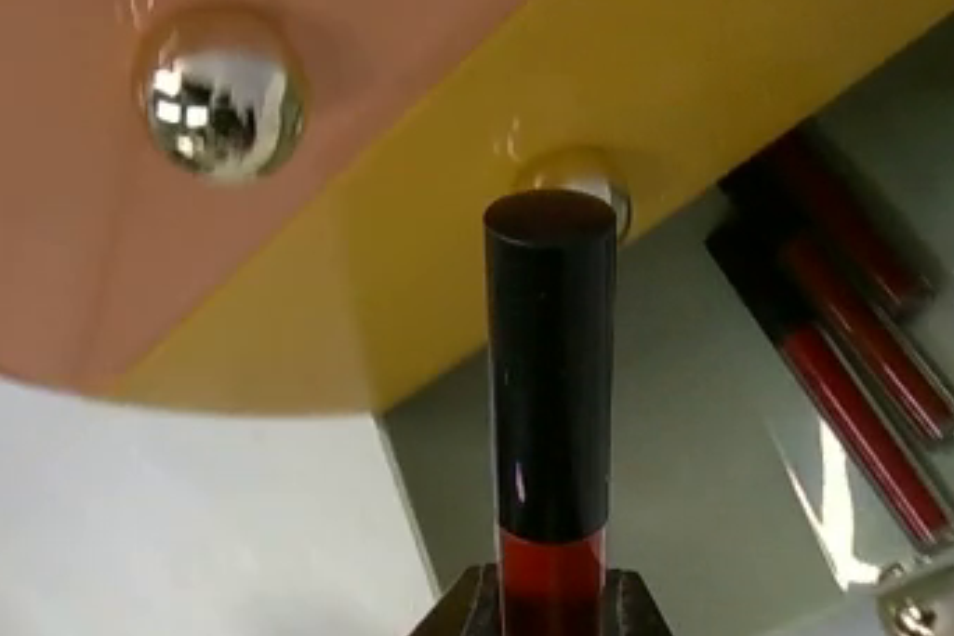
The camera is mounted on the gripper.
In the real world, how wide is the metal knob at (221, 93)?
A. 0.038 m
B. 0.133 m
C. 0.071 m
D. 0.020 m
D

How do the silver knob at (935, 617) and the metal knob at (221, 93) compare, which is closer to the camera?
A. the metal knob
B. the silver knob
A

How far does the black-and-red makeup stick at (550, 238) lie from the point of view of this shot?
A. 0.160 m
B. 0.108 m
B

